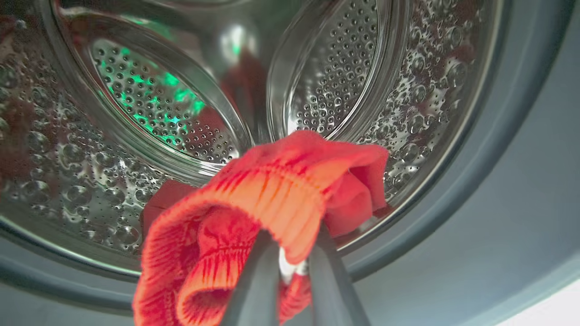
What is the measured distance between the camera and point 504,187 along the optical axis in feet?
0.28

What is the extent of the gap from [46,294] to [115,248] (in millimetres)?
57

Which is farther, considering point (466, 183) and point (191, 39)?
point (191, 39)

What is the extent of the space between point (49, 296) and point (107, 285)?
1.27 inches

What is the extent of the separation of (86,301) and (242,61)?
315mm

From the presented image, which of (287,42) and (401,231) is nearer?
(401,231)

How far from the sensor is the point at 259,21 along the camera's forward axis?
284mm

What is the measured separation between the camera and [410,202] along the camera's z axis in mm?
125

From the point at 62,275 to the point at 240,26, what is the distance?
31.8cm

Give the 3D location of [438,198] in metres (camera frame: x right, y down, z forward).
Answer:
(0.075, 0.011, 0.110)

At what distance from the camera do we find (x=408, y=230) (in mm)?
122

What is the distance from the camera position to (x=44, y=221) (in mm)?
164

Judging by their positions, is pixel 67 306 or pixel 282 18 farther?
pixel 282 18

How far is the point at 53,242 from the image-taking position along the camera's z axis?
0.508 ft

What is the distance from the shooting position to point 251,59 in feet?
1.04

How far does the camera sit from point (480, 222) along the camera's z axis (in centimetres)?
9.2

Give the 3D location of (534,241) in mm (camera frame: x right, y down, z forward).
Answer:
(92, 24, 78)

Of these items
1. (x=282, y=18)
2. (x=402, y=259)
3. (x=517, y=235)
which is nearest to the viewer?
(x=517, y=235)

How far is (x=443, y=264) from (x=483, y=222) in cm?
2.8

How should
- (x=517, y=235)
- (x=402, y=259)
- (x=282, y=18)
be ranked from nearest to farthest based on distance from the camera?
(x=517, y=235), (x=402, y=259), (x=282, y=18)

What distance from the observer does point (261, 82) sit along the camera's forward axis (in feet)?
1.10

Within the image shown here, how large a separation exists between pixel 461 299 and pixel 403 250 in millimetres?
34

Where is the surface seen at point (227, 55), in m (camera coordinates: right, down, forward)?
(-0.092, -0.174, 0.315)
